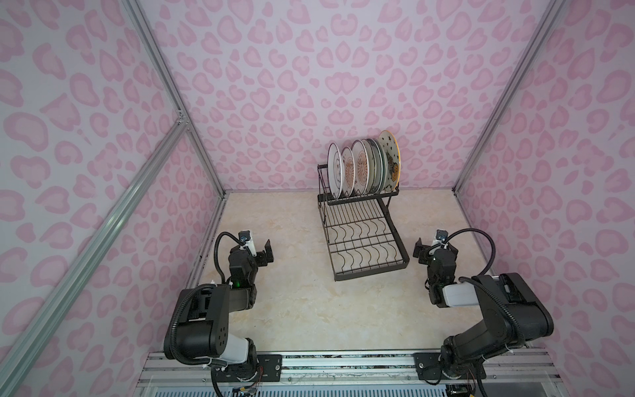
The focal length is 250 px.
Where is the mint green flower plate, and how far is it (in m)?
(379, 184), 0.841 m
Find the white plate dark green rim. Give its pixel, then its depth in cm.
(378, 183), 84.1 cm
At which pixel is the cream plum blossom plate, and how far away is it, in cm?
(370, 185), 83.7 cm
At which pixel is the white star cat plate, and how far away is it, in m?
(394, 169), 0.868 m
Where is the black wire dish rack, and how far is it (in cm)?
(364, 238), 102.7 cm
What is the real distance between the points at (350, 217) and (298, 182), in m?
0.329
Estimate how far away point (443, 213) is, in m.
1.143
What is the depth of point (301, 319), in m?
0.846
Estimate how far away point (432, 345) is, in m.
0.794
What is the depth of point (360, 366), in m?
0.763
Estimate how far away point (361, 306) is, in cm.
87.0
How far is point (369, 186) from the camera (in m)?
0.840
